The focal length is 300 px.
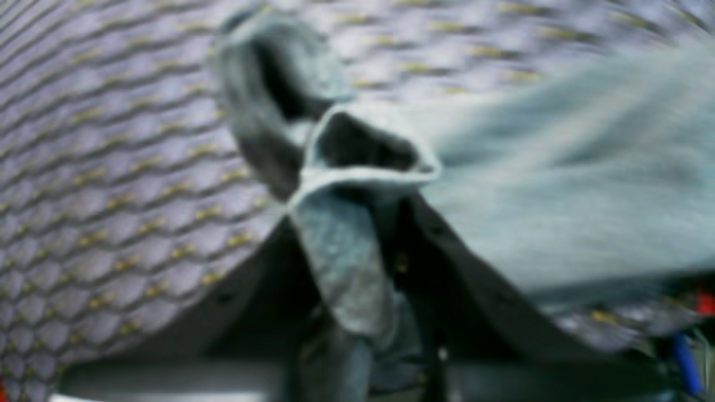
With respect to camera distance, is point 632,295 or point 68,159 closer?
point 632,295

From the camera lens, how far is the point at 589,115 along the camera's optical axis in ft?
0.479

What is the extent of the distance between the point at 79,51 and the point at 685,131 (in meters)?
0.372

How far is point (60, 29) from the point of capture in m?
0.210

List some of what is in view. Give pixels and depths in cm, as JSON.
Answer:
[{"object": "cloth", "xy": [112, 167], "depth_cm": 20.2}]

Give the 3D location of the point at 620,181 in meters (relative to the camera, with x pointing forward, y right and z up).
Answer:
(0.145, 0.124, 0.011)

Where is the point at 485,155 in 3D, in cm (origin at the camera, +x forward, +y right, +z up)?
(15.4, 6.2, 2.5)

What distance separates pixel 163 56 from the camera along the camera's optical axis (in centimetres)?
20.0

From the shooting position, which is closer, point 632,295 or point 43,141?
point 632,295

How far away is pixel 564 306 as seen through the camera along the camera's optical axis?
0.487 feet

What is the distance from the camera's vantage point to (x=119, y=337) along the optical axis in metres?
0.195

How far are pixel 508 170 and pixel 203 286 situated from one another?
18.9 cm

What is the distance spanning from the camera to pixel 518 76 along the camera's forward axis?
168 mm

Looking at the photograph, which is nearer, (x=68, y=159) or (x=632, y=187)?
(x=632, y=187)

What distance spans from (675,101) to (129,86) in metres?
0.321

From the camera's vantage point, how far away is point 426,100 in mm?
174

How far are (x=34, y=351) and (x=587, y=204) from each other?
353 millimetres

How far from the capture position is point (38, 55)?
0.695 ft
